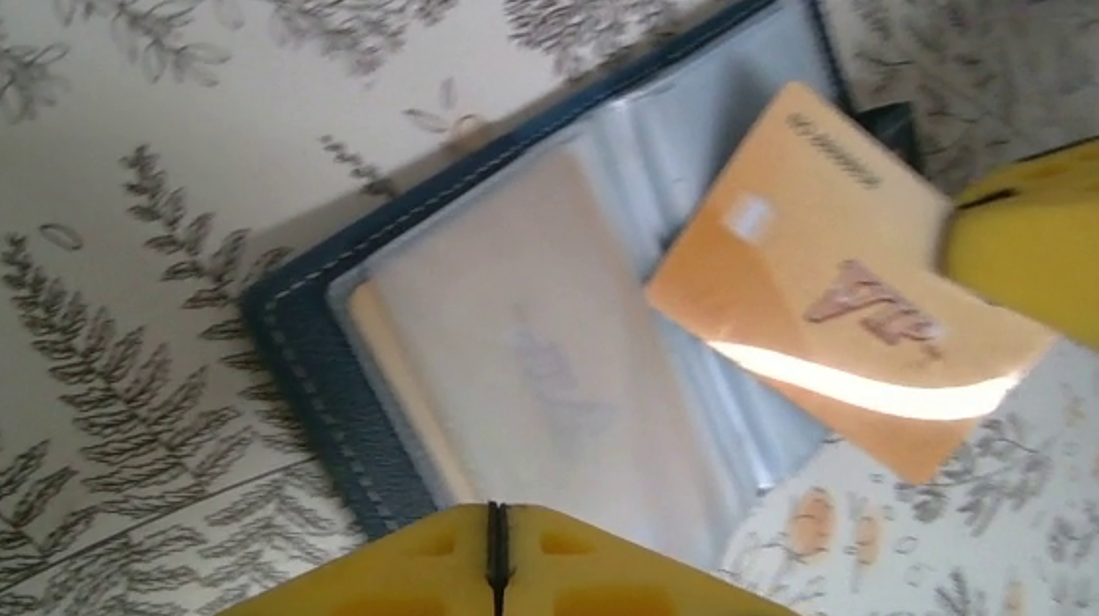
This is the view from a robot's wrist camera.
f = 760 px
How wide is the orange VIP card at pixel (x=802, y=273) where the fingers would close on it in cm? about 5.4cm
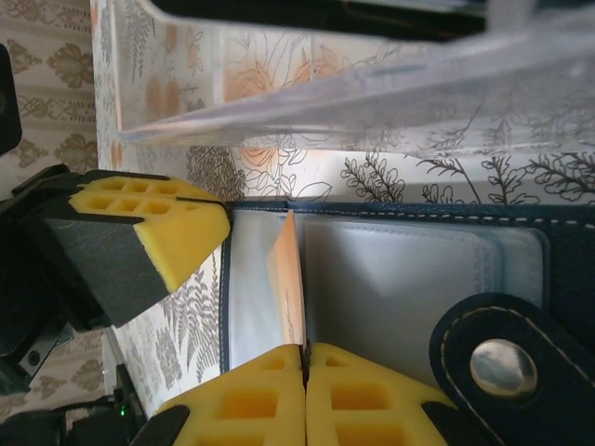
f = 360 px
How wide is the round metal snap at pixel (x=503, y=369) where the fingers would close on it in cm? about 1.1cm
